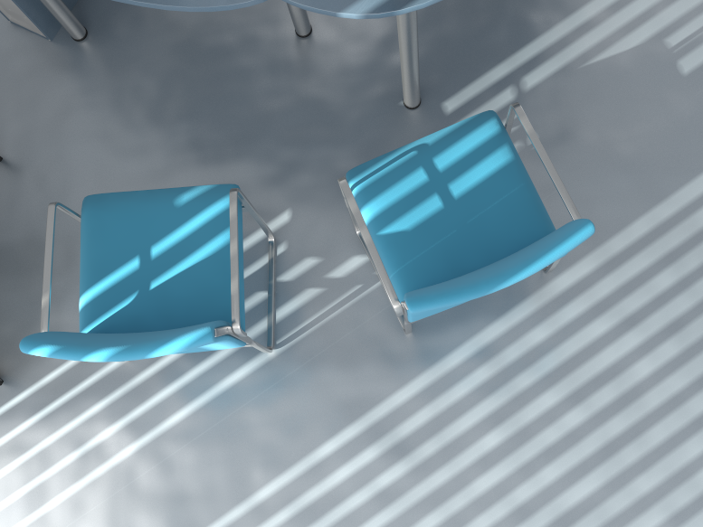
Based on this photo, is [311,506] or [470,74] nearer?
[311,506]

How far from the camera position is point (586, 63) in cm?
274

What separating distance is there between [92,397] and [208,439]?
0.42 metres

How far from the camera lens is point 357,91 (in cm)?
280

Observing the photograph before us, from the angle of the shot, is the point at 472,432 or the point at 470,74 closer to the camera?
the point at 472,432

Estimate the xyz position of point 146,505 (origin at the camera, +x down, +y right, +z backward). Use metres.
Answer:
(0.76, -0.65, -2.56)

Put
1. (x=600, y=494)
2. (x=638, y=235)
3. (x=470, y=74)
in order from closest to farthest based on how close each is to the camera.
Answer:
(x=600, y=494) < (x=638, y=235) < (x=470, y=74)

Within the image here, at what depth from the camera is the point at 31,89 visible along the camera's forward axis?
2936 millimetres

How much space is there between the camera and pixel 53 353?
1971 mm

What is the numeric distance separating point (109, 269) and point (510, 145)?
3.97 ft

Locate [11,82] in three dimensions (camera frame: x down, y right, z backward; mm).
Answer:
(-669, -1257, -2949)

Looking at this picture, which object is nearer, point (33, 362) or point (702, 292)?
point (702, 292)

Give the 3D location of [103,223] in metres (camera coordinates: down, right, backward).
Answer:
(-0.12, -0.73, -2.35)

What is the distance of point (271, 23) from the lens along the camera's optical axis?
2.90m

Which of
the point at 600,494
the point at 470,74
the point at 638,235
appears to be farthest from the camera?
the point at 470,74

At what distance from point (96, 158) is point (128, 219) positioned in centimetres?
61

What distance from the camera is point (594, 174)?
2655mm

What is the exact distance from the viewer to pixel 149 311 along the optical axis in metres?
2.29

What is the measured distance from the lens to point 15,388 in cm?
269

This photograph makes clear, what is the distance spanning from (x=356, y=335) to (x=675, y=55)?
145 cm

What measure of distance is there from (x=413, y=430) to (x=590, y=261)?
0.79 m

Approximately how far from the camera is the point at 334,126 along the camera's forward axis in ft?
9.13

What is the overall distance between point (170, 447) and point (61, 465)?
14.2 inches
